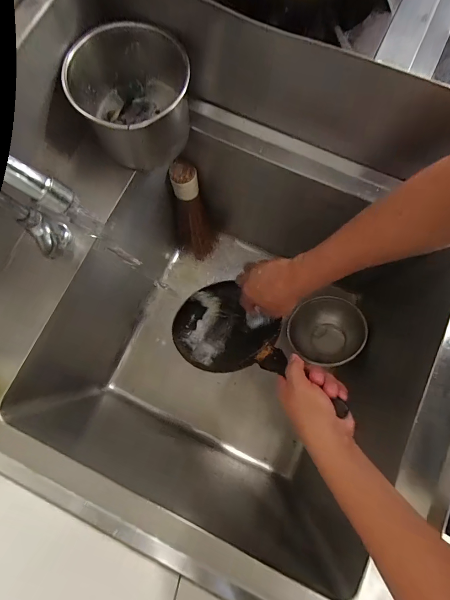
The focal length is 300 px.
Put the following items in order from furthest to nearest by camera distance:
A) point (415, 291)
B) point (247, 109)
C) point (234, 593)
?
point (415, 291), point (247, 109), point (234, 593)

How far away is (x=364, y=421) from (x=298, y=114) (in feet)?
2.263

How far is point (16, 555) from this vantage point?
0.273 metres

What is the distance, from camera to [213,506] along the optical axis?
442 mm

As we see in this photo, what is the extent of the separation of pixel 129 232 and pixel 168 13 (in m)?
0.531

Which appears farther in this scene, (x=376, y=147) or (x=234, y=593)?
(x=376, y=147)

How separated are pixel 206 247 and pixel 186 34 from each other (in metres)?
0.471

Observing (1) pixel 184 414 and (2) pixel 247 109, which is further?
(1) pixel 184 414

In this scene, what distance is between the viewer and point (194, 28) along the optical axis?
1.224 feet

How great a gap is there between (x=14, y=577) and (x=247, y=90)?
0.600m

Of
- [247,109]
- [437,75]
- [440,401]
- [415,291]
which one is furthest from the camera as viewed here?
[415,291]

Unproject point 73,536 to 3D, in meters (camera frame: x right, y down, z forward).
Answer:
(-0.166, 0.259, 0.328)

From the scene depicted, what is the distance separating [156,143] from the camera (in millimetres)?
442

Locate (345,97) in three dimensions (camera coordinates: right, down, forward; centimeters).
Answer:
(14.8, -25.1, 37.0)

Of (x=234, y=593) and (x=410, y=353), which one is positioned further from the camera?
(x=410, y=353)

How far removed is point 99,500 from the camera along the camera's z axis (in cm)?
38.1

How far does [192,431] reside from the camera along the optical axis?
0.709 meters

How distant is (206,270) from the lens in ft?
2.614

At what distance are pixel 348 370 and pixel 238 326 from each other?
38.2 centimetres

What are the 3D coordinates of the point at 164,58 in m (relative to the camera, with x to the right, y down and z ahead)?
(-0.083, -0.333, 0.414)

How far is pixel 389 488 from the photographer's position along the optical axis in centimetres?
31.8

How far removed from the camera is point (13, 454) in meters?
0.391

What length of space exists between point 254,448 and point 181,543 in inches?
14.28
